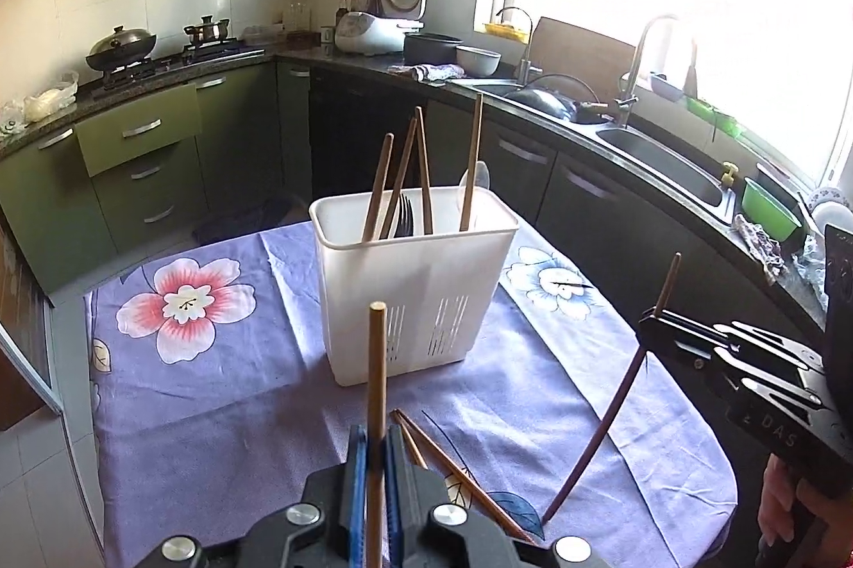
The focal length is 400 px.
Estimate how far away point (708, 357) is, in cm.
13.7
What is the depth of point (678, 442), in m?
0.32
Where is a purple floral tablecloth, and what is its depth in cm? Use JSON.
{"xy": [223, 409], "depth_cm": 32.8}
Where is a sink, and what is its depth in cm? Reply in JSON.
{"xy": [666, 165], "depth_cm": 80.5}
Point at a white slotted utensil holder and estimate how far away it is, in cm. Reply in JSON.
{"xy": [415, 300], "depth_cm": 28.4}
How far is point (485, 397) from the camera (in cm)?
35.0
